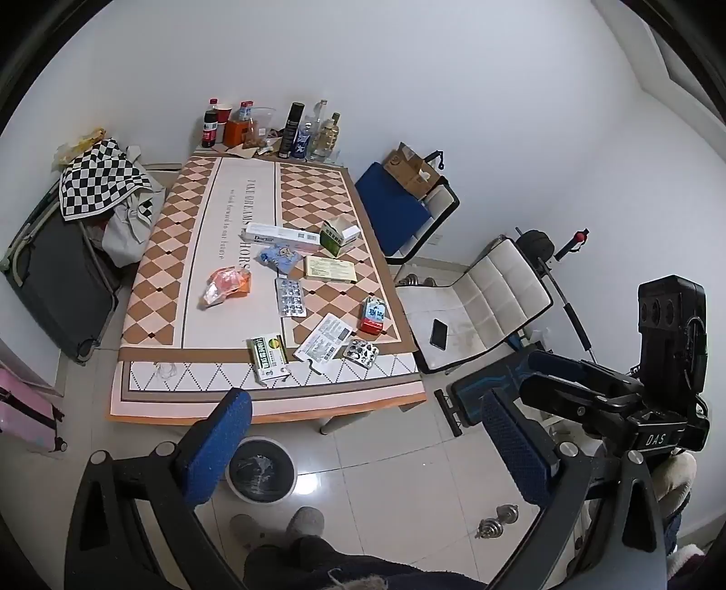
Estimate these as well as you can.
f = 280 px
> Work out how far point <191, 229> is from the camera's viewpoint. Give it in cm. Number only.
62.3
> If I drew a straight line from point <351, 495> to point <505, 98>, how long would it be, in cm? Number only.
204.3
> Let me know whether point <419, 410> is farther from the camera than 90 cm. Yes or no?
Yes
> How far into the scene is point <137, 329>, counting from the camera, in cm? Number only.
43.0
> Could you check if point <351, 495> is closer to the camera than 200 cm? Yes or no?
Yes
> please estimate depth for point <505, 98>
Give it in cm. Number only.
98.6
